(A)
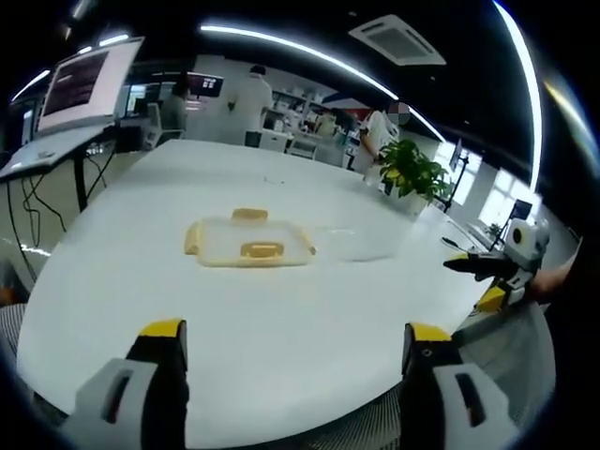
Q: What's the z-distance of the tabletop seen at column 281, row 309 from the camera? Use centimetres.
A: 22.1cm.
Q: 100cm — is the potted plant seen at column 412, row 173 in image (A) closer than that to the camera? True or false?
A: True.
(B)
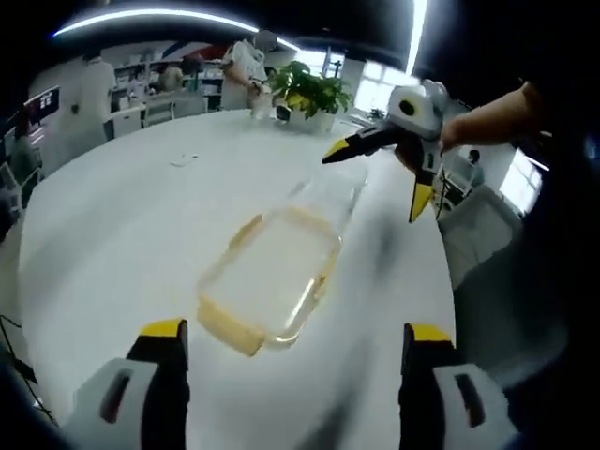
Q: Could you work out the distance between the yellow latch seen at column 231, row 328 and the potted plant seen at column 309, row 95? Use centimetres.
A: 82.7cm.
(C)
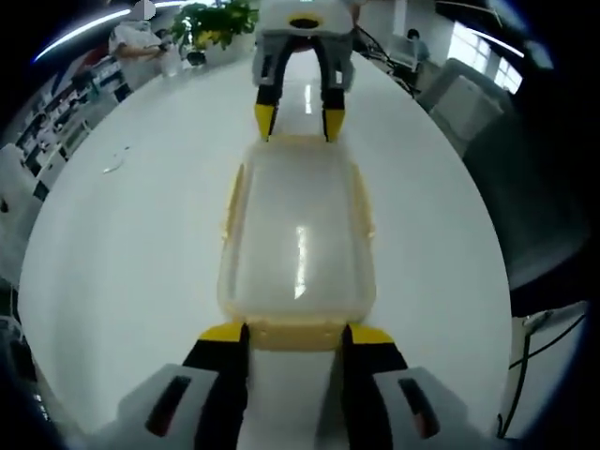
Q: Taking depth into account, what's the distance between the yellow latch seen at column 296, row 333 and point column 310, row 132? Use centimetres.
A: 21.7cm.
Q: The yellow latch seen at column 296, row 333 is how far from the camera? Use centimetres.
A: 10.8cm.
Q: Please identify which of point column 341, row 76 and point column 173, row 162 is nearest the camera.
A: Point column 341, row 76.
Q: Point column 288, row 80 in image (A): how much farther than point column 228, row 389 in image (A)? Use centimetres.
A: 410.7cm.
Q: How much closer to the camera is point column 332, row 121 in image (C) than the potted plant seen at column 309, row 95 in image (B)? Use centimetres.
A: 48.6cm.
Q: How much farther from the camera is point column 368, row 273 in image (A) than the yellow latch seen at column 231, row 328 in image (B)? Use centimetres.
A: 18.8cm.
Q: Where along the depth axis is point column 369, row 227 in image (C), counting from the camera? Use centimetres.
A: 15.4cm.
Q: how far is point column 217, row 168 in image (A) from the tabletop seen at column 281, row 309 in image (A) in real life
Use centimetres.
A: 52.9cm.
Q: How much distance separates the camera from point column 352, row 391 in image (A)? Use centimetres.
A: 14.7cm.
